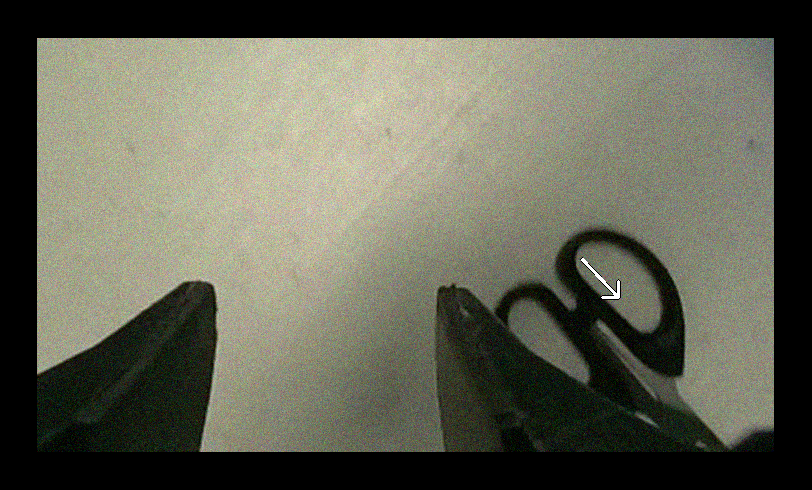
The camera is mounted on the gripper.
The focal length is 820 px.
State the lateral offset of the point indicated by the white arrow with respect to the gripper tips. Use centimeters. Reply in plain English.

Compared with the fingertips, the point indicated by the white arrow sits off to the side by 9.9 cm to the right.

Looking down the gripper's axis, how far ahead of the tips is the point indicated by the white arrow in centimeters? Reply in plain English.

Moving straight along its axis, the tool tip reaches the level of the point indicated by the white arrow after 7.9 cm.

